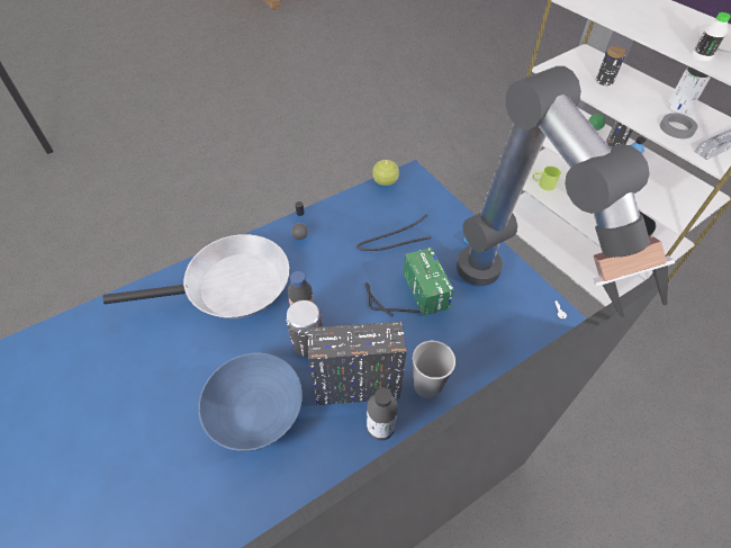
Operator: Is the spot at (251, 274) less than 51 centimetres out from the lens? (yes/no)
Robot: No
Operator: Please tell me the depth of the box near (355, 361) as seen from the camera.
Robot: Roughly 89 centimetres.
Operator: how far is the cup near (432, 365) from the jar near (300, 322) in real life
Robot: Approximately 28 centimetres.
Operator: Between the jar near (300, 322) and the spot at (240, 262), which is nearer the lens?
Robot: the jar near (300, 322)
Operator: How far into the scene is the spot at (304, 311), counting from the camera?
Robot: That's 101 centimetres.
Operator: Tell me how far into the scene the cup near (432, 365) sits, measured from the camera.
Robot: 103 centimetres.
